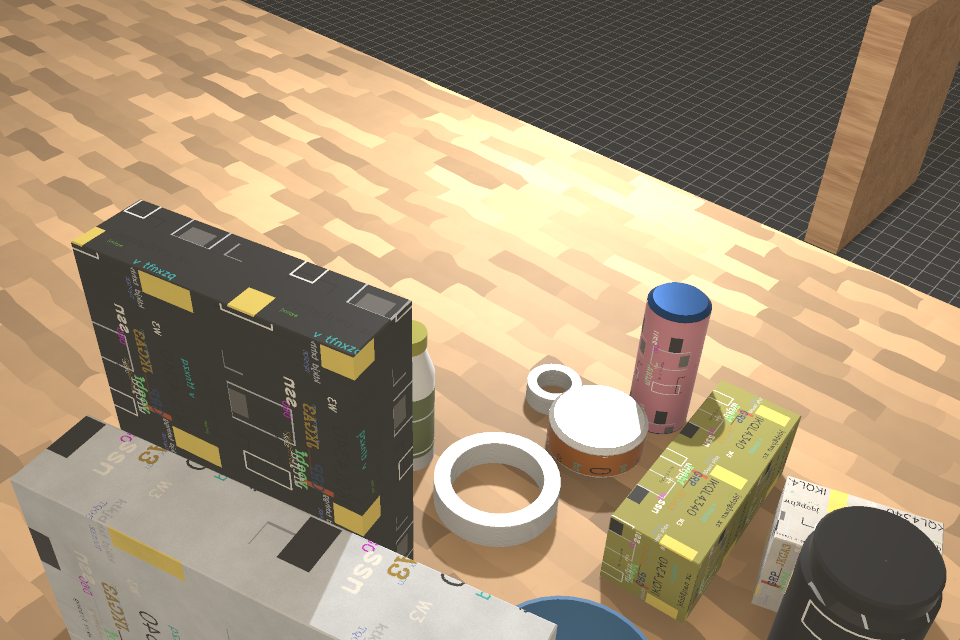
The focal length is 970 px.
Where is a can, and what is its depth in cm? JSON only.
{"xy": [670, 354], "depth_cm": 80.2}
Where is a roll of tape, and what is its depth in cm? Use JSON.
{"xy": [549, 378], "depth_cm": 90.3}
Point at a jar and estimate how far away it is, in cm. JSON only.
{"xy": [862, 580], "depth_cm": 56.7}
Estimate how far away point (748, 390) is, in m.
0.914
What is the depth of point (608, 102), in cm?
275.2
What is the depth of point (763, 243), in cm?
111.2
